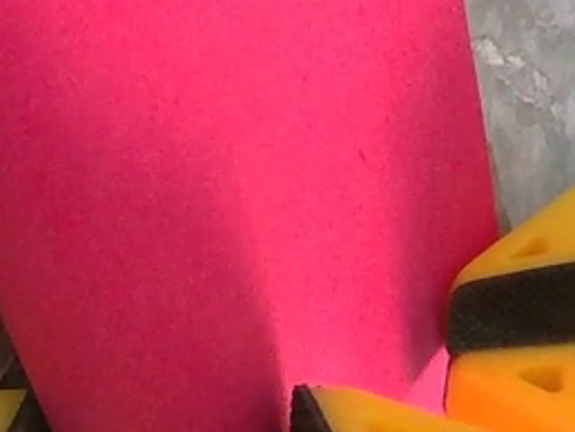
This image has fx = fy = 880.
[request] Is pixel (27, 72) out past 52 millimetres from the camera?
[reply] yes
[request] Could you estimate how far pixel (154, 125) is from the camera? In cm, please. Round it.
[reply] approximately 8 centimetres
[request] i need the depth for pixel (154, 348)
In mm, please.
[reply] approximately 84 millimetres
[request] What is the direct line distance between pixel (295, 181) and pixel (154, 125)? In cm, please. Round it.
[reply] approximately 3 centimetres
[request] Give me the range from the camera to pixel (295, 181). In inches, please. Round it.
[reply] approximately 4 inches
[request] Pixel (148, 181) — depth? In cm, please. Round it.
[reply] approximately 8 centimetres
